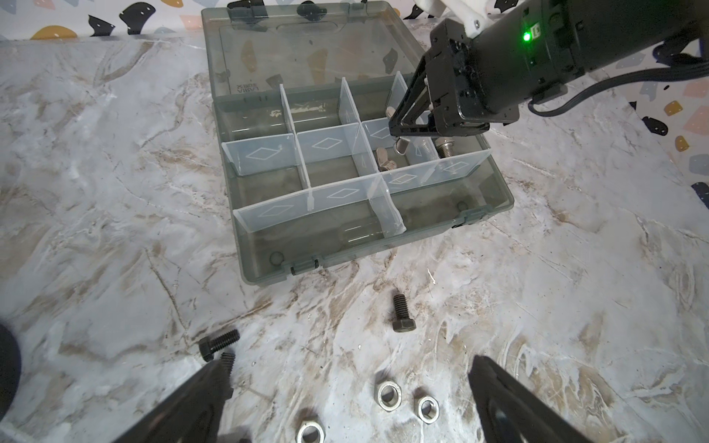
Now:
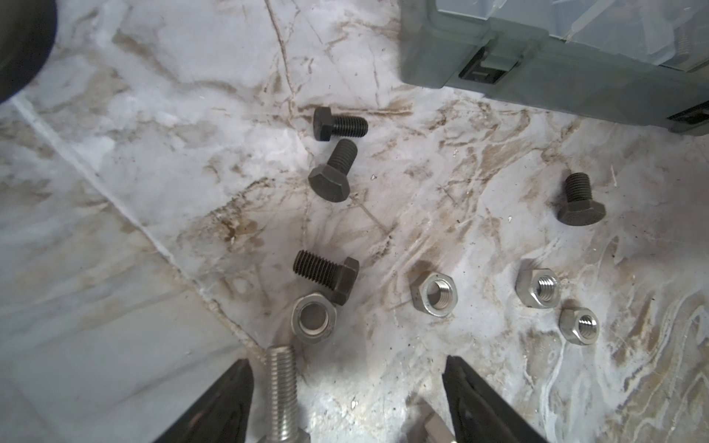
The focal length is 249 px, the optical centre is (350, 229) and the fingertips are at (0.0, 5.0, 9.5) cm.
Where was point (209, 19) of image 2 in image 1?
[120, 305]
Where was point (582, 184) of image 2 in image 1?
[399, 305]
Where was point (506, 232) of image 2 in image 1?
[358, 358]
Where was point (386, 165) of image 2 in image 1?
[261, 350]
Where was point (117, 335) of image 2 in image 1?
out of view
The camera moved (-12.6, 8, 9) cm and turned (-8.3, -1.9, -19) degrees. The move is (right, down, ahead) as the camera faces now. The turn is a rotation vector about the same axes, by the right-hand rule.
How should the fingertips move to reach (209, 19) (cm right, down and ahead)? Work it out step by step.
In image 1: (120, 305)
Lens distortion: small, but non-square pixels can throw off triangulation
Estimated depth ≈ 15.3 cm
Right of the camera ≈ -8.6 cm
Down from the camera ≈ -12.1 cm
From the fingertips = (right, down, depth) − fingertips = (-8.6, -12.1, 15.3) − (0.0, 5.0, 9.5) = (-8.6, -17.1, 5.8) cm
Between the fingers? no
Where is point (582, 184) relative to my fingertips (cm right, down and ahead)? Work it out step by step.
In image 1: (399, 305)
Lens distortion: small
Without the rotation = (399, 305) rotated by (8.3, 1.9, 19) degrees = (385, 280)
Parallax in x = 385 − 582 = -197 px
Pixels from centre = 385 − 350 = 35 px
Depth = (focal length × move right − pixels from centre × move ahead) / parallax = (249 × (-12.6) − 35 × 9) / (-197) = (-3137.4 − 315) / (-197) = -3452.4 / (-197) = 17.5 cm
Right of the camera ≈ 16.4 cm
Down from the camera ≈ -3.0 cm
From the fingertips = (right, down, depth) − fingertips = (16.4, -3.0, 17.5) − (0.0, 5.0, 9.5) = (16.4, -8.0, 8.0) cm
Between the fingers? no
